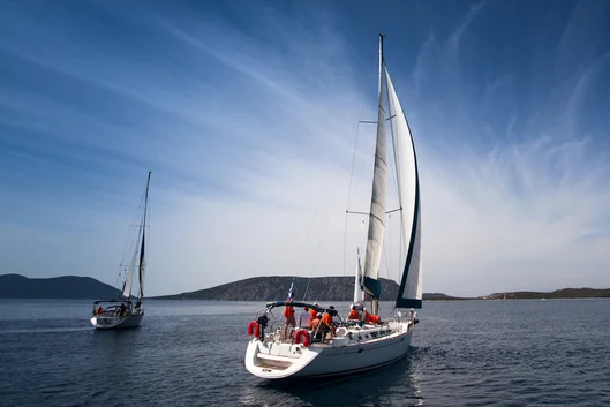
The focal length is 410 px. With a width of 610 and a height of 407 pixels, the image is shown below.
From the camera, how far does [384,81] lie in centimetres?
2658

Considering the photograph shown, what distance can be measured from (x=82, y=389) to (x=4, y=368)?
8668 millimetres

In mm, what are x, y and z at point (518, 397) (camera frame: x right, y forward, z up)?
(8546, 16684, -7773)

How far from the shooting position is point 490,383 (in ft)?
62.5

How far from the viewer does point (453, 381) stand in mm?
19598

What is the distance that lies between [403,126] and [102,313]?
39.0m

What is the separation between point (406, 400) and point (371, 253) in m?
9.44

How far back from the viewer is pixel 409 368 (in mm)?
22738

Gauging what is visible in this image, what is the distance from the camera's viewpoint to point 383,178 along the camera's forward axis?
24.8 metres

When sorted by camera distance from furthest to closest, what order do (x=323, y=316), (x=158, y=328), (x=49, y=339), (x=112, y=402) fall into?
(x=158, y=328), (x=49, y=339), (x=323, y=316), (x=112, y=402)

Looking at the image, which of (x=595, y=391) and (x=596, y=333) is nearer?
(x=595, y=391)

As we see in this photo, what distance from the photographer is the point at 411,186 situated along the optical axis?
81.5 ft

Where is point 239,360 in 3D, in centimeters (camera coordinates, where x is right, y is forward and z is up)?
(-413, 2558, -983)

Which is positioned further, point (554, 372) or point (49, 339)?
point (49, 339)

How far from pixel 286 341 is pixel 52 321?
2464 inches

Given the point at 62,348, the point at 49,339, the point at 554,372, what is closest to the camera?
the point at 554,372

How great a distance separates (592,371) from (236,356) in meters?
20.2

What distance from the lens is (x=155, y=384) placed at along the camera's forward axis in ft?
61.7

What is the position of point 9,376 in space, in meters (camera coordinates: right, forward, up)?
(-14.88, 20.27, -8.72)

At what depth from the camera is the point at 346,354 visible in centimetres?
1816

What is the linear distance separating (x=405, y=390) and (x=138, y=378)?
41.9 feet

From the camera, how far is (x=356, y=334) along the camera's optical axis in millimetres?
19456
